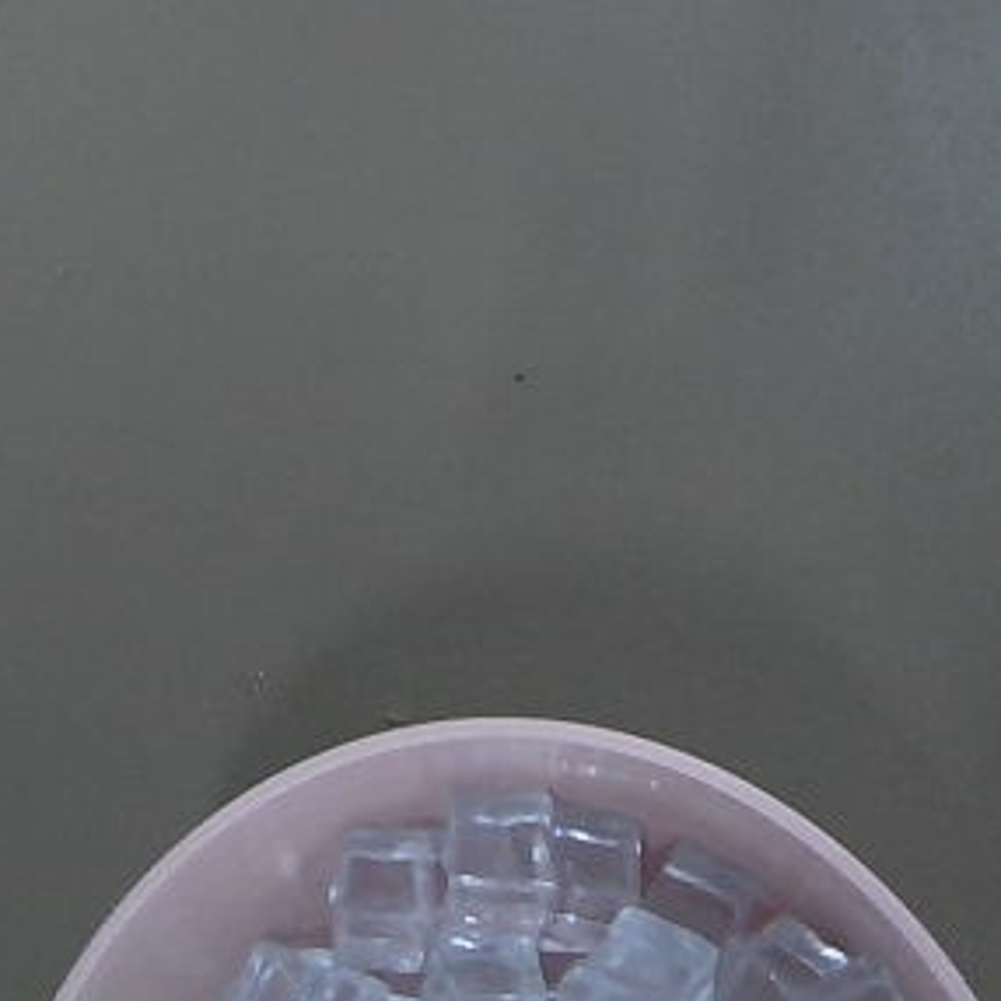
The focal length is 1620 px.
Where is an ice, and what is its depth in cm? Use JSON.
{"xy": [390, 866], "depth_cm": 34.6}
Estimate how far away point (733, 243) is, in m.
0.438
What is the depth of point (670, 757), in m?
0.304
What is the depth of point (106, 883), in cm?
42.1
